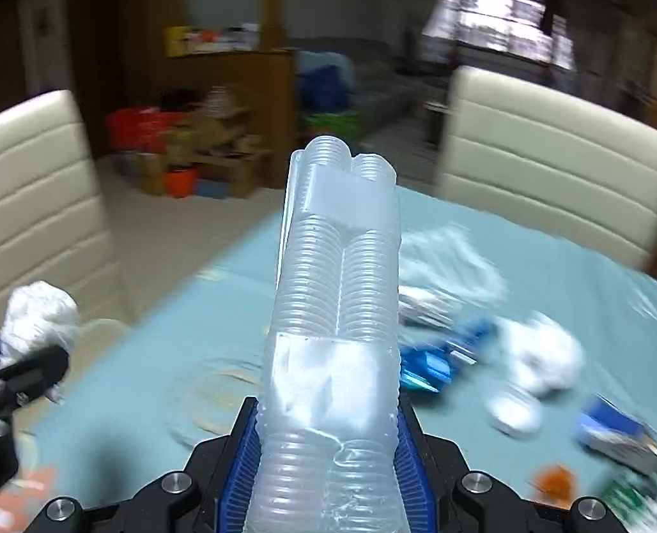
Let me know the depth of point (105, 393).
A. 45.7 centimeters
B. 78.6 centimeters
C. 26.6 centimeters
C
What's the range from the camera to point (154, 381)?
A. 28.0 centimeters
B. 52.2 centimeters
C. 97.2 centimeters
A
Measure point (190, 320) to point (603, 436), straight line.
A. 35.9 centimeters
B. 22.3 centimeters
A
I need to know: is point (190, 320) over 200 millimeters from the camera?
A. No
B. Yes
B
